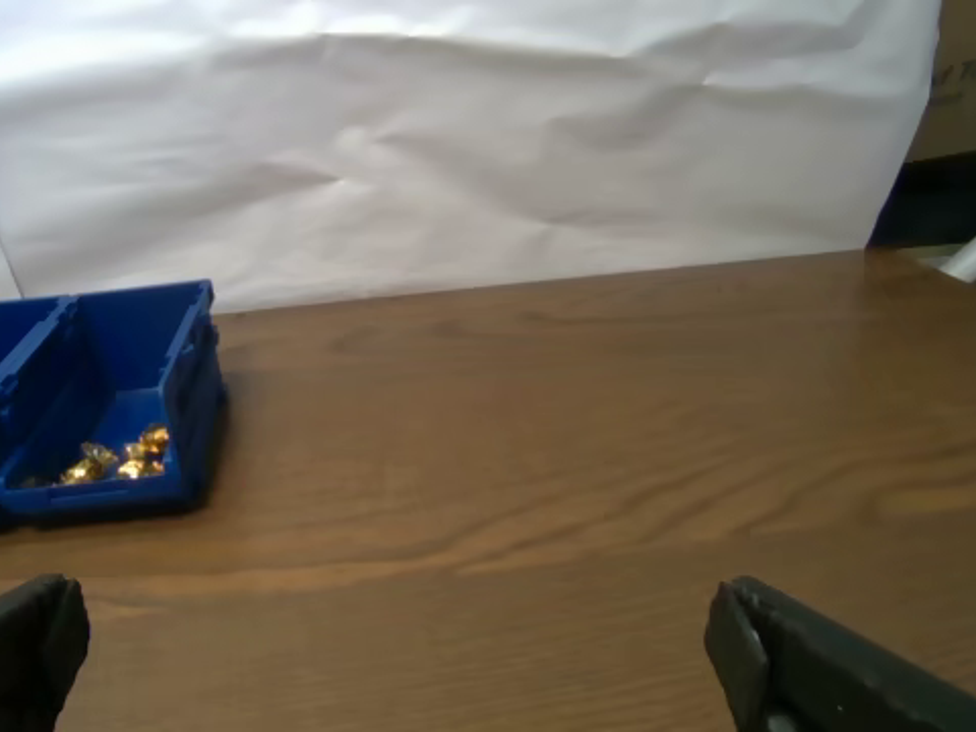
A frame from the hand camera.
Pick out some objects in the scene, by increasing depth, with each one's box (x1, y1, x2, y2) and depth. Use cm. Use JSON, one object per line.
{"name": "gold wrapped candy", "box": [116, 460, 165, 480], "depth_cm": 39.3}
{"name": "gold wrapped candy", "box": [61, 458, 106, 484], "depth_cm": 39.9}
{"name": "gold wrapped candy", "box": [138, 425, 169, 458], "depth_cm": 41.9}

